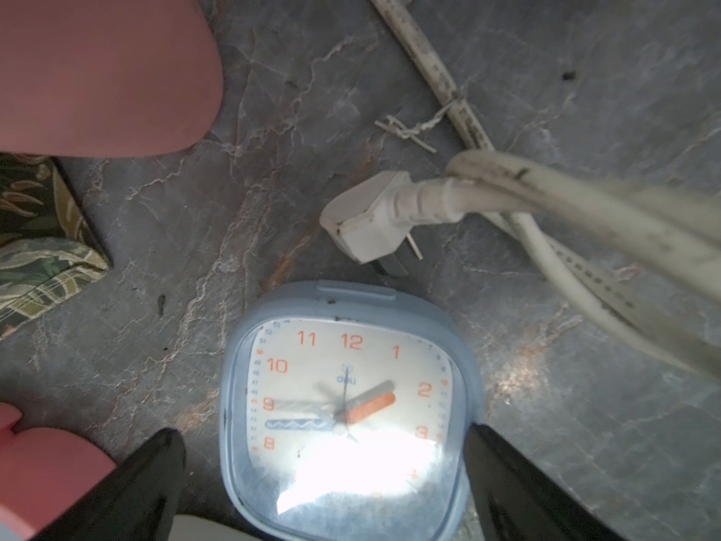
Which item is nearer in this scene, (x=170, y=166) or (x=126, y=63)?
(x=126, y=63)

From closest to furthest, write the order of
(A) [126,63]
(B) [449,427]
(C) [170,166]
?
(A) [126,63] < (B) [449,427] < (C) [170,166]

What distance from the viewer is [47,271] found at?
0.129m

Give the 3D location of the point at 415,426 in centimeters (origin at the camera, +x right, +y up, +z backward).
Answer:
(1.8, -5.1, -10.9)

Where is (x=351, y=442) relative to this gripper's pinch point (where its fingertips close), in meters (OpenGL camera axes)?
(0.007, -0.008, -0.017)

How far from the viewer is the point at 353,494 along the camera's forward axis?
0.114m

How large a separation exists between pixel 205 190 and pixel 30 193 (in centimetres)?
7.8

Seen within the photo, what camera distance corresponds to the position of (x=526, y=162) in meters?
0.066

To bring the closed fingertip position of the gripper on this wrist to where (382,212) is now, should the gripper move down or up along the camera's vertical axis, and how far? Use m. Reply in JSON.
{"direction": "up", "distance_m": 0.067}

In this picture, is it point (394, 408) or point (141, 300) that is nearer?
point (394, 408)

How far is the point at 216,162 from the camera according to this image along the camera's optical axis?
127 millimetres

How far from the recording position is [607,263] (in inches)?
5.14

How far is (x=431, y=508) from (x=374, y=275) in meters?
0.082

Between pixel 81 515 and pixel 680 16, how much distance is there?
0.709 ft

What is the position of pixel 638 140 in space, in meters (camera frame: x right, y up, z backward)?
(0.099, 0.044, -0.123)

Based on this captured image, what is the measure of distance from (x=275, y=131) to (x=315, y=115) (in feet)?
0.059

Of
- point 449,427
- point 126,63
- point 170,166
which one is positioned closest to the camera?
point 126,63

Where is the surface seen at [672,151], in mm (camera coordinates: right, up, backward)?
(110, 40, -123)

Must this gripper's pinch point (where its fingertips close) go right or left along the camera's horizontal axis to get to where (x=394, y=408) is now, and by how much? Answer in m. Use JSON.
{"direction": "right", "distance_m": 0.022}

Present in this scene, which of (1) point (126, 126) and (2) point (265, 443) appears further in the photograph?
(2) point (265, 443)

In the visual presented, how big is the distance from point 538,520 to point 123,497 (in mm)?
94

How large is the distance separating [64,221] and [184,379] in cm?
9.0

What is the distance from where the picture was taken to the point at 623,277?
0.131 metres

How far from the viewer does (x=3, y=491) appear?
11.7 centimetres

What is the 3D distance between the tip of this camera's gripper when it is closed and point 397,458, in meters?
0.032

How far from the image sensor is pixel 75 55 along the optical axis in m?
0.054

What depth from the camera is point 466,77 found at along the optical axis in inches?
4.70
